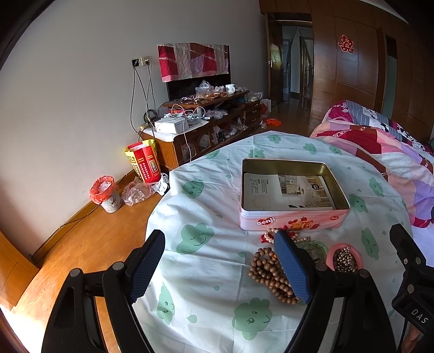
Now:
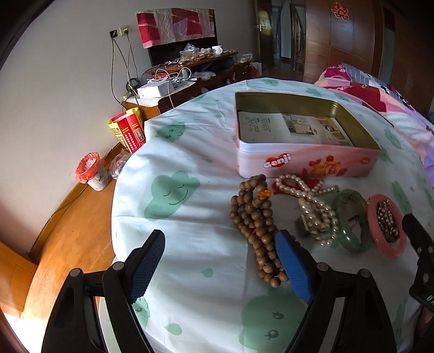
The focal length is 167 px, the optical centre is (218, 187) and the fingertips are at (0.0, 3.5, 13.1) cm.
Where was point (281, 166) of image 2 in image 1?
[268, 224]
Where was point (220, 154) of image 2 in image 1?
[229, 211]
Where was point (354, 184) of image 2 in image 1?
[325, 234]
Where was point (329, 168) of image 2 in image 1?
[303, 225]
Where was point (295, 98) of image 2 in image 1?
[289, 163]
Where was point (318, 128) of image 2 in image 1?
[306, 187]
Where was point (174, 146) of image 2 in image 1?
[196, 202]
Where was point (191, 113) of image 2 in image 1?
[207, 171]
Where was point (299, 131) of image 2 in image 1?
[289, 191]
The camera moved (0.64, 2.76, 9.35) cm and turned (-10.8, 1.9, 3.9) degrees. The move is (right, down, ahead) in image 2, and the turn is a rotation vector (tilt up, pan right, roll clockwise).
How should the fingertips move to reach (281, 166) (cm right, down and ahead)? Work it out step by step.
Match in image 1: (268, 224)
Lens distortion: too large to triangulate
Estimated depth ≈ 16.7 cm
Right of the camera ≈ 6.6 cm
Down from the camera ≈ -2.2 cm
From the fingertips = (right, down, depth) - fingertips = (6.6, -2.2, 16.7) - (0.0, 3.5, 13.1) = (6.6, -5.7, 3.6) cm
Between the fingers? no
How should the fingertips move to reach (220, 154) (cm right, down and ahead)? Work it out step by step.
Match in image 1: (229, 211)
Lens distortion: small
With the camera's turn undone = (229, 211) rotated by (10.8, -1.9, -3.9) degrees = (224, 179)
Parallax in y = 179 - 154 = 25 px
Pixels from centre = 179 - 187 = -8 px
Depth = (focal length · move down - pixels from centre · move ahead) / parallax = (167 · 2.76 - (-8) · 9.35) / 25 = (460.92 - (-74.8)) / 25 = 535.72 / 25 = 21.4 cm
Right of the camera = (x - centre x) · depth / focal length = (220 - 218) · 21.4 / 167 = 0.3 cm
Down from the camera = (y - centre y) · depth / focal length = (154 - 187) · 21.4 / 167 = -4.2 cm
From the fingertips = (right, down, depth) - fingertips = (0.3, -4.2, 21.4) - (0.0, 3.5, 13.1) = (0.3, -7.7, 8.3) cm
Between the fingers? no
